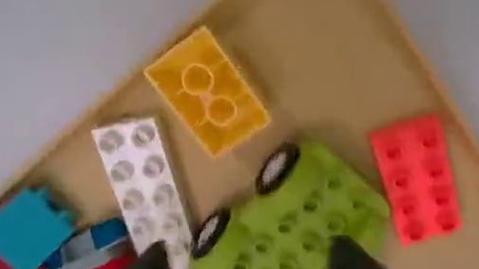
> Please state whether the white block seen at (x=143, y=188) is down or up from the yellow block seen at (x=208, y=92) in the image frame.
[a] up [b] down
b
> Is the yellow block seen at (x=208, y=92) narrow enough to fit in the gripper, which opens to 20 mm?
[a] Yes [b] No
b
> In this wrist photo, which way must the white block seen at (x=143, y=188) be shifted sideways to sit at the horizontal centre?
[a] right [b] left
a
